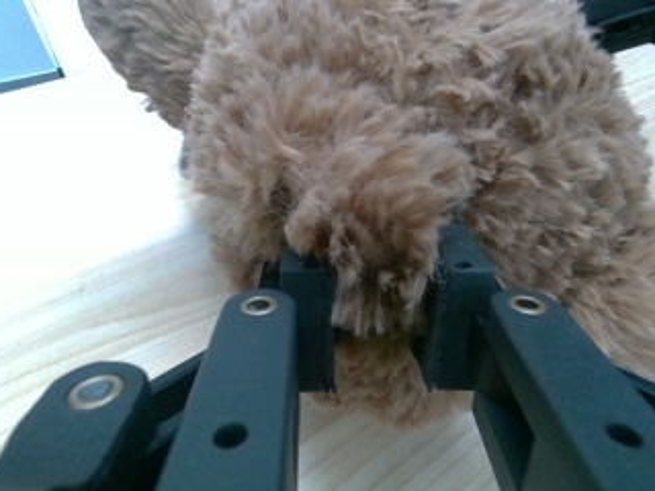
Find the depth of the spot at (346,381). 10.3 cm
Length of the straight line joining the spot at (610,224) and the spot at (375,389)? 7.2 cm
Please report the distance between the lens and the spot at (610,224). 10.9 cm
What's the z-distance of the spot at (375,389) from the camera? 10.4 cm
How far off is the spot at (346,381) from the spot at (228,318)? 4.3 cm
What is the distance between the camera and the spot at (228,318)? 7.2 cm
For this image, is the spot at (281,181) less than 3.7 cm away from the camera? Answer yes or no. No
